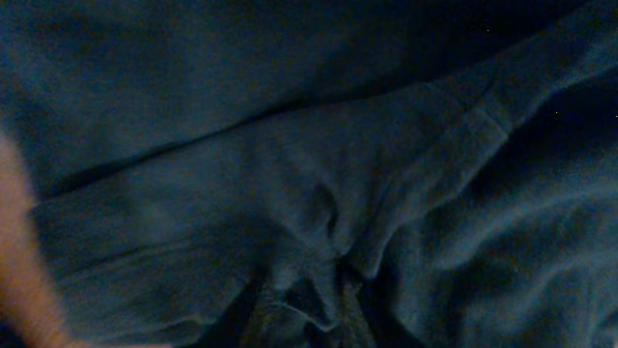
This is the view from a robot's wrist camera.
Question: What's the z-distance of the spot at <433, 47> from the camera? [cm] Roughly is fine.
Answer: The z-distance from the camera to the spot at <433, 47> is 8 cm.

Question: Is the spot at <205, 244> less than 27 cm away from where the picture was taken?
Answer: Yes.

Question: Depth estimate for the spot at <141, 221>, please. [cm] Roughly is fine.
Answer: The z-distance from the camera to the spot at <141, 221> is 11 cm.

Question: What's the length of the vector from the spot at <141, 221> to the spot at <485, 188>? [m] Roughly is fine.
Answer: The direct distance between the spot at <141, 221> and the spot at <485, 188> works out to 0.11 m.

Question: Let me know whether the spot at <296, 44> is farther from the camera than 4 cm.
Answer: Yes.

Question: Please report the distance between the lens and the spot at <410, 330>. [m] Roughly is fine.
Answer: From where the picture was taken, the spot at <410, 330> is about 0.11 m away.

